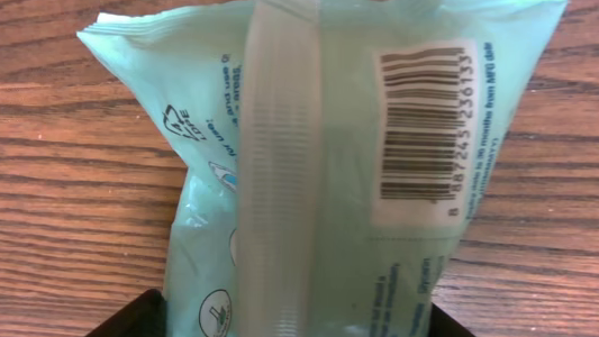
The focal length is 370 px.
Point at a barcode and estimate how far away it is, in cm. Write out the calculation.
Position in the image: (428, 75)
Opposite edges: (427, 47), (427, 212)
Size in pixels = 212 - 47 = 165 px
Actual size ≈ 2.9 cm
Distance from the camera = focal length * actual size / size in pixels = 370 * 2.9 / 165 = 6.5 cm
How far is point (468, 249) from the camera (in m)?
0.098
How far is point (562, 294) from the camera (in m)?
0.097
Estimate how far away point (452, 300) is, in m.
0.104
